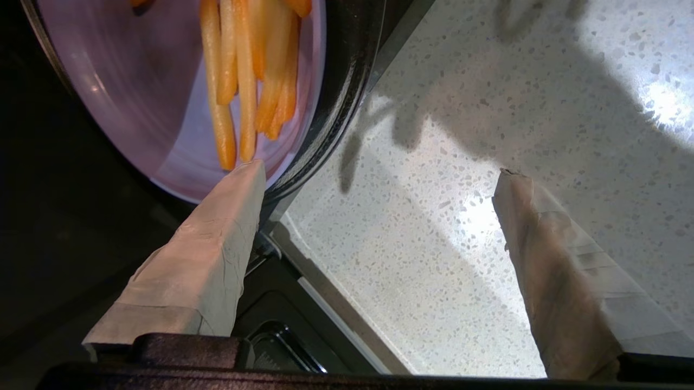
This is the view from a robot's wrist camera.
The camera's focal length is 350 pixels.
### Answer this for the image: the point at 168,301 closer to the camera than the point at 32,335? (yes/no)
Yes

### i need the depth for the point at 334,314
About 0.312 m from the camera.

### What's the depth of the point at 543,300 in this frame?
Somewhere near 0.094 m.

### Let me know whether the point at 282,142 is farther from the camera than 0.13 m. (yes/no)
Yes

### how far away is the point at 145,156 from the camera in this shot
The camera is 0.228 m from the point at 145,156.

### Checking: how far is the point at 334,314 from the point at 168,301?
About 0.255 m, straight-line.

